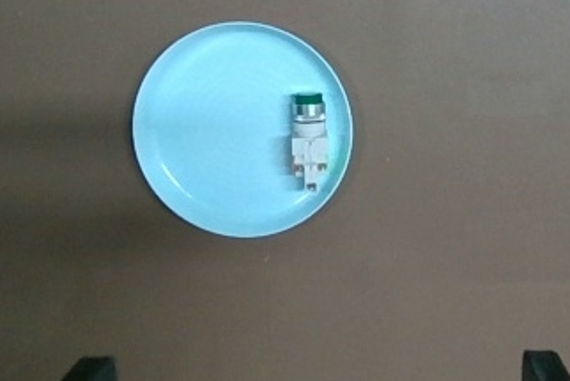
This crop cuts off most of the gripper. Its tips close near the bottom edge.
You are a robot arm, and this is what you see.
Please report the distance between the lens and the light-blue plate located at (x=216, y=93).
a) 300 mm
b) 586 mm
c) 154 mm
b
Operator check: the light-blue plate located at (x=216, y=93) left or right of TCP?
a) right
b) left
b
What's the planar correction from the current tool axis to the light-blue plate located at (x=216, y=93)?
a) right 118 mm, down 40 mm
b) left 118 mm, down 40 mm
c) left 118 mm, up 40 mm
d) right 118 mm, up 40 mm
c
